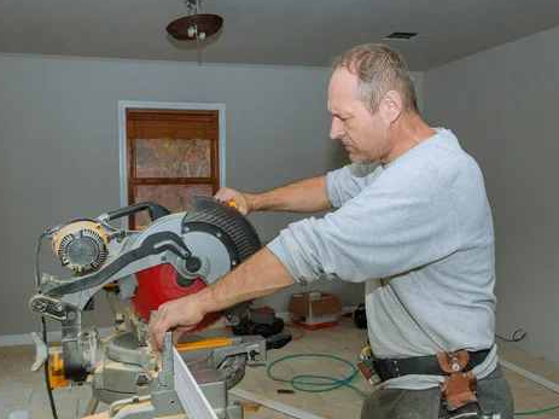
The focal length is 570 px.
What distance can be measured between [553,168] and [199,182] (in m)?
3.01

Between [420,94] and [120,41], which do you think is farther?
[420,94]

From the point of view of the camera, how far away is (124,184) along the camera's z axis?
5.09 meters

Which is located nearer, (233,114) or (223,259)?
(223,259)

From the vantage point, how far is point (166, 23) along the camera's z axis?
384 centimetres

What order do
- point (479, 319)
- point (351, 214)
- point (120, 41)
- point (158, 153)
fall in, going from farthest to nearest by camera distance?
point (158, 153), point (120, 41), point (479, 319), point (351, 214)

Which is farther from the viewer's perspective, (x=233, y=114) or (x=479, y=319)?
(x=233, y=114)

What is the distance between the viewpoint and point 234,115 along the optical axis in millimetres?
5337

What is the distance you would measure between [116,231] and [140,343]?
1.10 feet

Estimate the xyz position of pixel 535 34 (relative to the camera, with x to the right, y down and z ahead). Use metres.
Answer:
(1.94, -1.32, 4.23)

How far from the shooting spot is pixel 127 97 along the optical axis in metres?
5.05

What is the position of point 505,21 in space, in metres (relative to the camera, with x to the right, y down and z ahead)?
(1.56, -1.30, 3.86)

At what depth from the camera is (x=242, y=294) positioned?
4.13 feet

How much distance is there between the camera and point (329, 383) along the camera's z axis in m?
3.87

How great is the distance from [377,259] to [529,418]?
2.68 meters

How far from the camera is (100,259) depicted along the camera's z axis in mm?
1501

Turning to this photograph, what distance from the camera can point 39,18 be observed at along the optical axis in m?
3.69

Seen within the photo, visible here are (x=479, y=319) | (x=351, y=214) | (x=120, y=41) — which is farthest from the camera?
(x=120, y=41)

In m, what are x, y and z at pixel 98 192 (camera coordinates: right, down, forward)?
(-1.60, -0.15, 5.05)

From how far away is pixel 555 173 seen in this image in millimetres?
4139

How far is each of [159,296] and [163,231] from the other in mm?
183

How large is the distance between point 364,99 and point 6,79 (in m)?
4.35

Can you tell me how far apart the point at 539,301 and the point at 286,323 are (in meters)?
2.27
